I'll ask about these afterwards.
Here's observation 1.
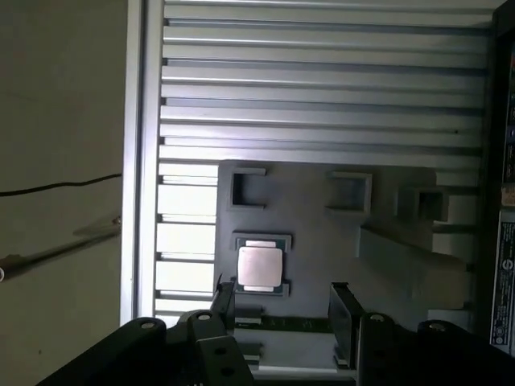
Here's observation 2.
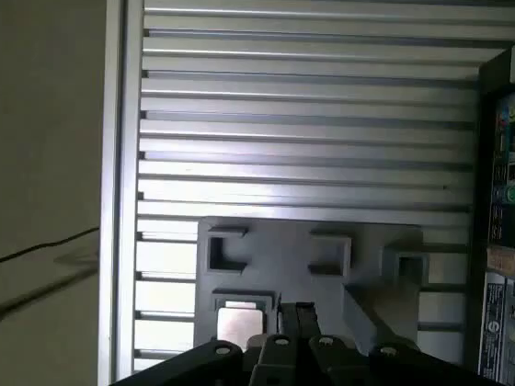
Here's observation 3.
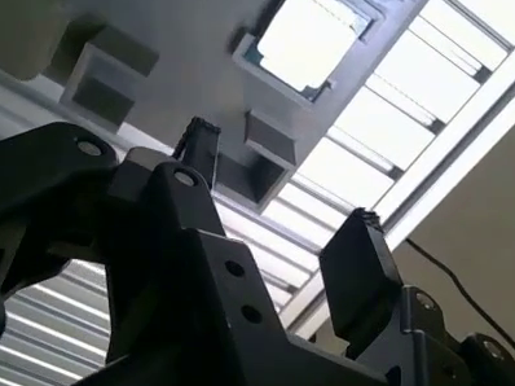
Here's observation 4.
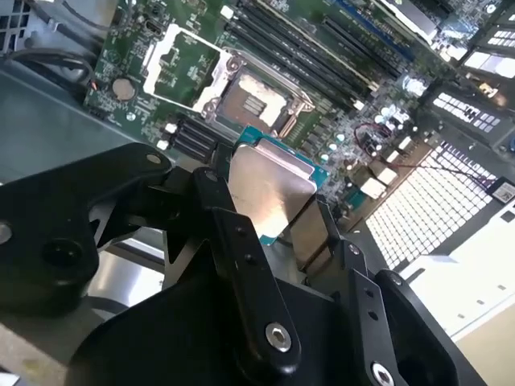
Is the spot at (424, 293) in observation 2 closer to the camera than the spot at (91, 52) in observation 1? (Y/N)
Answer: Y.
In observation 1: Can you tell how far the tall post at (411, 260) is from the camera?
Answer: 19.0 cm.
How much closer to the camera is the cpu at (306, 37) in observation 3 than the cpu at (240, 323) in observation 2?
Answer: 6.2 cm.
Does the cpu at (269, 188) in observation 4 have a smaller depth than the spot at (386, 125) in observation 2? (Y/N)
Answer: Y.
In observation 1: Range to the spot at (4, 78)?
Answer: 113.7 cm.
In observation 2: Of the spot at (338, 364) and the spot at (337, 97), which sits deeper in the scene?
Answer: The spot at (337, 97).
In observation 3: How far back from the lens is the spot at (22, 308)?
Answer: 39.5 cm.
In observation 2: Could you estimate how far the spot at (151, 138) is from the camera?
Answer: 36.0 cm.
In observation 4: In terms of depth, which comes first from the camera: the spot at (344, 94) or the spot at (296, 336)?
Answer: The spot at (296, 336).
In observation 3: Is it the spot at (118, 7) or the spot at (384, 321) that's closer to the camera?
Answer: The spot at (384, 321).
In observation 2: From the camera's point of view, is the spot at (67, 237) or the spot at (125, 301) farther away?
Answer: The spot at (67, 237).
